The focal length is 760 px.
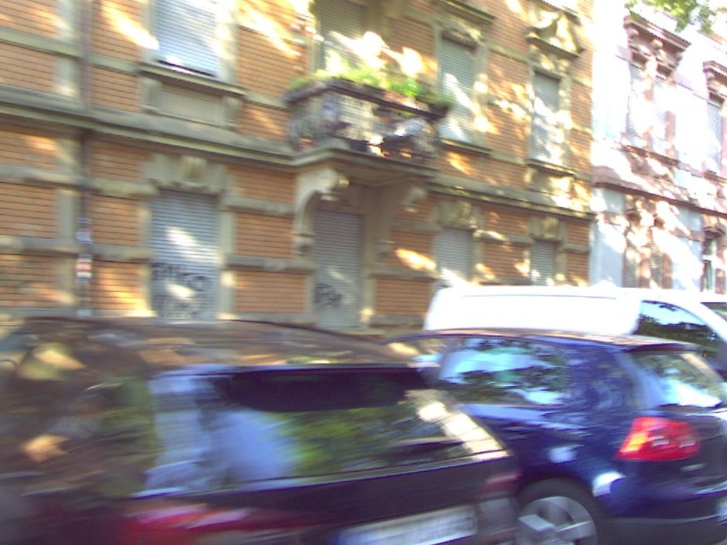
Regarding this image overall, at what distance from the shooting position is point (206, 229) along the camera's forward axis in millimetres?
11268

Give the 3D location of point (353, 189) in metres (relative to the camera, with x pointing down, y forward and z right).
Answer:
(-1.30, 12.77, -0.18)

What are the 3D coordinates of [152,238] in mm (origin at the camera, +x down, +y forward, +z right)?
(-452, 10702, -2945)

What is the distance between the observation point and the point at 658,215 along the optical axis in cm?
1952

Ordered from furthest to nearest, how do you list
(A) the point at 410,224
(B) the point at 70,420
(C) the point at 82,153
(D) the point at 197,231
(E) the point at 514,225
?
(E) the point at 514,225, (A) the point at 410,224, (D) the point at 197,231, (C) the point at 82,153, (B) the point at 70,420

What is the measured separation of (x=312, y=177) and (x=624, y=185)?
9375 mm

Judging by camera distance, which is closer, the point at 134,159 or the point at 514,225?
the point at 134,159

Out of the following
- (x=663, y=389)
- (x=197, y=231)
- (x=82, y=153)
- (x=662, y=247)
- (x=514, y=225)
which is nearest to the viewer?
(x=663, y=389)

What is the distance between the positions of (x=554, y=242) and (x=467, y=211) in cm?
308

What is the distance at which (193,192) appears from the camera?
11174 mm

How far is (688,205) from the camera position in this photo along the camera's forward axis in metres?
20.3

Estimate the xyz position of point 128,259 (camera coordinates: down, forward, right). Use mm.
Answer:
(-170, 10273, -3148)

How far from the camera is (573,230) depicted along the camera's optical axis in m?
17.0

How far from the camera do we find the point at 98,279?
32.9 feet

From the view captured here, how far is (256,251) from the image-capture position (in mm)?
11634

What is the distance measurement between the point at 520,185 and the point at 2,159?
32.8 feet

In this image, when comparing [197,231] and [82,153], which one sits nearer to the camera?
[82,153]

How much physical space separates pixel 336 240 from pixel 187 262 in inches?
110

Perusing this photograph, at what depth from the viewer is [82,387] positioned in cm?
289

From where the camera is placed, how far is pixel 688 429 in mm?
4219

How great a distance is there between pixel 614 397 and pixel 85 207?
7574 mm

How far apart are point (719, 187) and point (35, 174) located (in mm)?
18598

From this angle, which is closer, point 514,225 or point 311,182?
point 311,182
